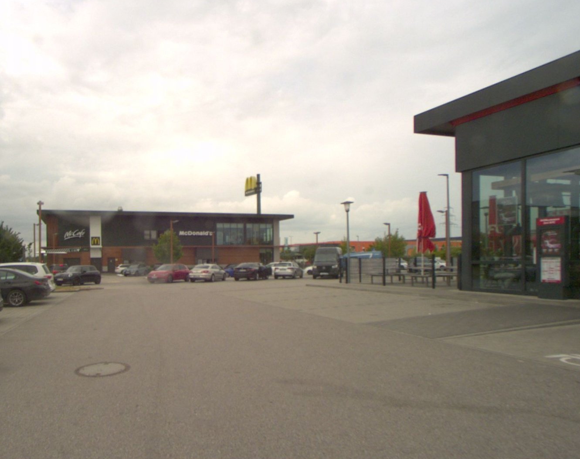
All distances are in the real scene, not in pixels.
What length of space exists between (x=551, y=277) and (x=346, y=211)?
962cm

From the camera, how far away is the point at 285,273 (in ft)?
108

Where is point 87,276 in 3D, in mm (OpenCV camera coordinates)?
(-14420, 3226, 25540)

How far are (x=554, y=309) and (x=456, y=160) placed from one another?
598cm

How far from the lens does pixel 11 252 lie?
43.0 metres

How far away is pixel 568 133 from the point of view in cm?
1299

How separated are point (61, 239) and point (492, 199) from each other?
244 feet

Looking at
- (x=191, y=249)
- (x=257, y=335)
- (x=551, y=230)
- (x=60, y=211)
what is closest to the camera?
(x=257, y=335)

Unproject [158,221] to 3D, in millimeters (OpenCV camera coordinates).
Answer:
(-20839, -1417, 59875)

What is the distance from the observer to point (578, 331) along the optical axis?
9.20 metres

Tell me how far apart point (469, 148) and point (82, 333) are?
1356 cm

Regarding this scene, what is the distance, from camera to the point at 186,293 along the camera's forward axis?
17.7 m

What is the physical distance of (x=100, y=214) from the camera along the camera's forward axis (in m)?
55.2

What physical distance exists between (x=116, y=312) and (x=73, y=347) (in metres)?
5.18

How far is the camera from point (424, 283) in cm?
2009

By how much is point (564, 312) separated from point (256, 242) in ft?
193

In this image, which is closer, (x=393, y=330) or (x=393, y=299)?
(x=393, y=330)

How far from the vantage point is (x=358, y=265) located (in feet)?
71.8

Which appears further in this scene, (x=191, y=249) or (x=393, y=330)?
(x=191, y=249)

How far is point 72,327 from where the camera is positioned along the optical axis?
9022mm

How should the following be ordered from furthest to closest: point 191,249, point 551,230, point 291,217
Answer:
point 291,217 → point 191,249 → point 551,230

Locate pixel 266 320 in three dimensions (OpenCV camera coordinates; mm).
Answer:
(-691, 2335, 10208)

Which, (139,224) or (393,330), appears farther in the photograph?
(139,224)
